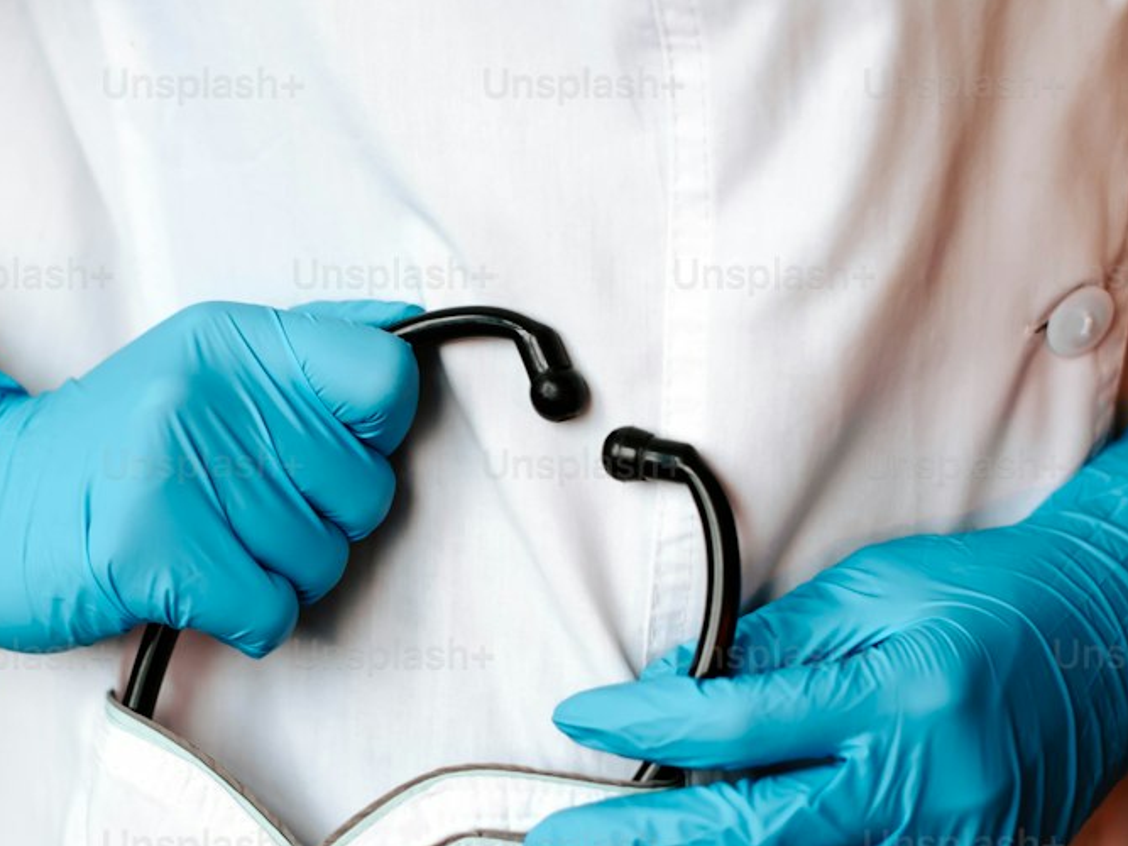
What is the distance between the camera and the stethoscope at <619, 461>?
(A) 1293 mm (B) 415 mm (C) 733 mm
C
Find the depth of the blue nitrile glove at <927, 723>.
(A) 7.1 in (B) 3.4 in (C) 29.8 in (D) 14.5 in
C
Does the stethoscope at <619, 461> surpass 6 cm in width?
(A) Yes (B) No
A
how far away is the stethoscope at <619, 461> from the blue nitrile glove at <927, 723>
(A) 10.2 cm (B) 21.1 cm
A
